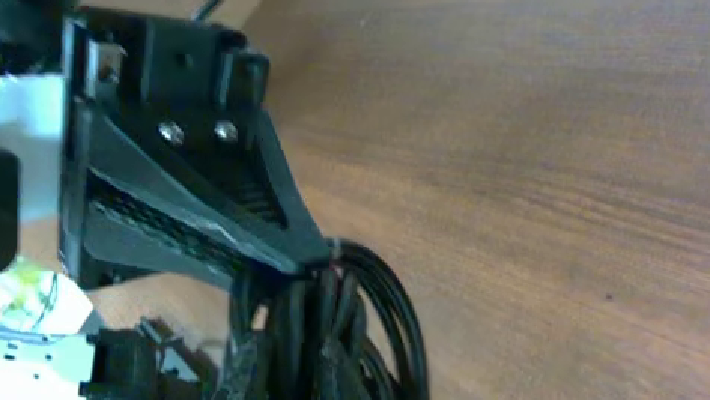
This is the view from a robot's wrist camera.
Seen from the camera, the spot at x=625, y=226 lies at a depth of 42.4 cm.
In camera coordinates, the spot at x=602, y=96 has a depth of 49.6 cm.
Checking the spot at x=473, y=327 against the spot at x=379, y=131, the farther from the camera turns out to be the spot at x=379, y=131.
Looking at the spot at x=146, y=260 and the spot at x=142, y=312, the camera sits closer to the spot at x=146, y=260.
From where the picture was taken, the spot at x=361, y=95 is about 69.7 cm away.
